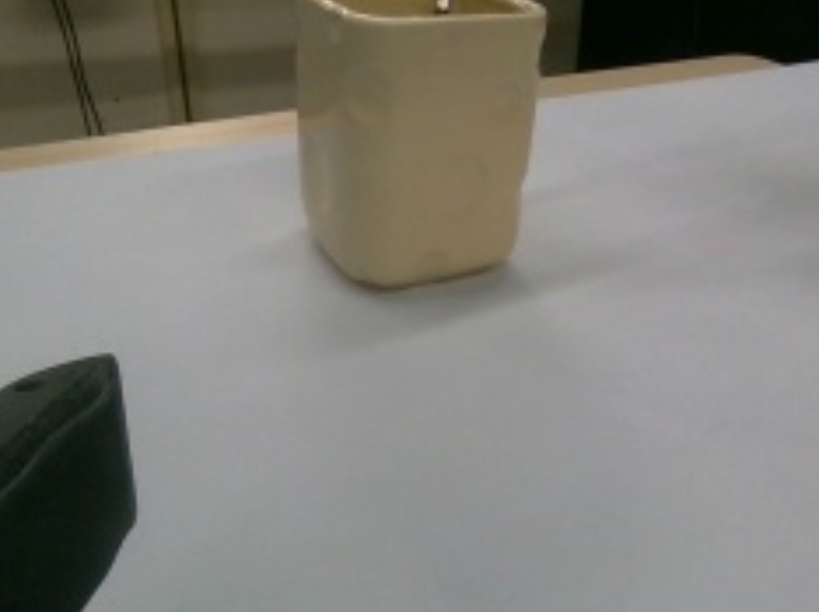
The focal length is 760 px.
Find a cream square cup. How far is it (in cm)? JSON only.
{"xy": [414, 78], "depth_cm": 26.3}
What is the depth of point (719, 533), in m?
0.218
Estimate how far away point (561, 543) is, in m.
0.212
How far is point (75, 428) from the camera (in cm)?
7.6
